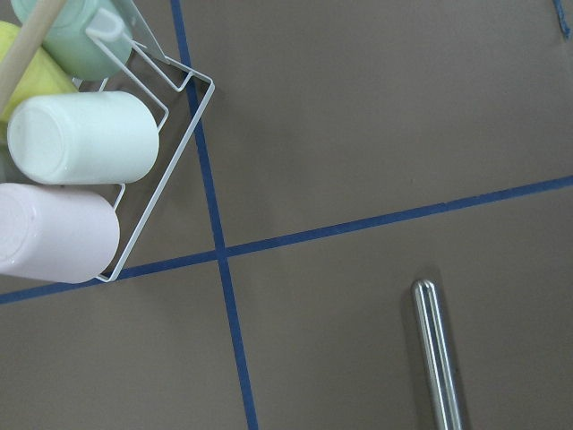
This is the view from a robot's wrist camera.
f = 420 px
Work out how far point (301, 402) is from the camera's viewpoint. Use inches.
16.2 in
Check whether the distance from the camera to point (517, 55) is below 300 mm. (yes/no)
no
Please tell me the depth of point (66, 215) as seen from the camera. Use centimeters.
28.9 cm
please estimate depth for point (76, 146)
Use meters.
0.275 m
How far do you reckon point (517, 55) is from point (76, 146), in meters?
0.438 m
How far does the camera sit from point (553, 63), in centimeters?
44.2 cm
